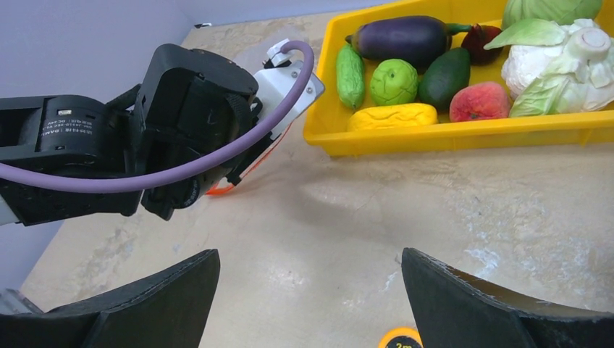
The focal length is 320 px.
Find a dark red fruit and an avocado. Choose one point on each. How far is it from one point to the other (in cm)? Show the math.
Dark red fruit: pixel (482, 32), depth ≈ 40.1 cm
Avocado: pixel (446, 76), depth ≈ 38.4 cm
Difference in the image plane ≈ 8.3 cm
Depth difference = 40.1 - 38.4 = 1.7 cm
Distance = √(difference in the image plane² + depth difference²) = √(8.3² + 1.7²) = 8.5 cm
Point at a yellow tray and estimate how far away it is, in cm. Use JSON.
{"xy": [570, 128], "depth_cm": 30.2}
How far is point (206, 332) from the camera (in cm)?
40.8
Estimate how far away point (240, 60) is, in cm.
67.7
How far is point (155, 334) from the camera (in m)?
0.086
